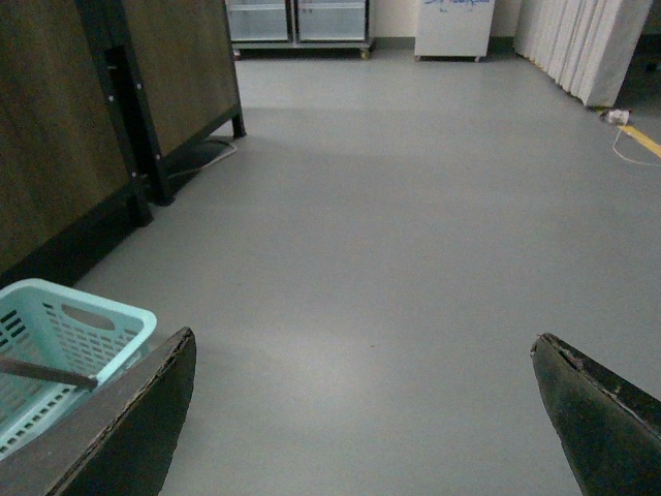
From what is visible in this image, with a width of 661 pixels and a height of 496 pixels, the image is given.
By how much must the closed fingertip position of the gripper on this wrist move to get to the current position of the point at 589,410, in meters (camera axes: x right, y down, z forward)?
(0.043, 0.009, -0.020)

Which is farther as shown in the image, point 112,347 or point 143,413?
point 112,347

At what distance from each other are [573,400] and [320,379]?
690 millimetres

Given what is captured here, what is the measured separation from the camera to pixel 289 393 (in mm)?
721

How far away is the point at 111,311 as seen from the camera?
0.620 meters

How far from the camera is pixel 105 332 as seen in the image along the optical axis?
0.644m

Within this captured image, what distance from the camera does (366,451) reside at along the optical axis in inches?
24.74

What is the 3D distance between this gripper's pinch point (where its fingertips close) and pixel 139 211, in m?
1.218

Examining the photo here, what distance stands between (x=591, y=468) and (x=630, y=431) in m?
0.015

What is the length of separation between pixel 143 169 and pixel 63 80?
0.342m

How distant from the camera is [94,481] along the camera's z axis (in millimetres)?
63

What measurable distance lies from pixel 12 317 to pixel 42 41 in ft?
1.889

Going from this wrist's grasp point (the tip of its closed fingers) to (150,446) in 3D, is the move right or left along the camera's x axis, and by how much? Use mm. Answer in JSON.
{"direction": "left", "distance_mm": 43}

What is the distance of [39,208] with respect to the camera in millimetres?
847

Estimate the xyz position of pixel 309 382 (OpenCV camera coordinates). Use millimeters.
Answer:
(-39, 233, 736)

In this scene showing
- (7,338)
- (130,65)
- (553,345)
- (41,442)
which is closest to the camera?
(41,442)

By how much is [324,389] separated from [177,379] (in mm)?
673

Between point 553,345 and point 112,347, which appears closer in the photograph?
point 553,345

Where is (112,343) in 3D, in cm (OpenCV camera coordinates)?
(-35.1, 14.5, 65.5)

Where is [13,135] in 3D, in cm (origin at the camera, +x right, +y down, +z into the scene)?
(-61.5, -22.7, 79.0)

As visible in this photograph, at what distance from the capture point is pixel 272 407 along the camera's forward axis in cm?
69.8

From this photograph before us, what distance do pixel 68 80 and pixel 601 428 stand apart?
111.9cm

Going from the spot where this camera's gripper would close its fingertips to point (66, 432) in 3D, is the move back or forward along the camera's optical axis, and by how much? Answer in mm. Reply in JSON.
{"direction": "back", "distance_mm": 35}

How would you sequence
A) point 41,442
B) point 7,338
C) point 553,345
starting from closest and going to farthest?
point 41,442 → point 553,345 → point 7,338

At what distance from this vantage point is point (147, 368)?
8.1 cm

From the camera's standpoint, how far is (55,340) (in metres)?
0.704

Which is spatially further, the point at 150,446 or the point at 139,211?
the point at 139,211
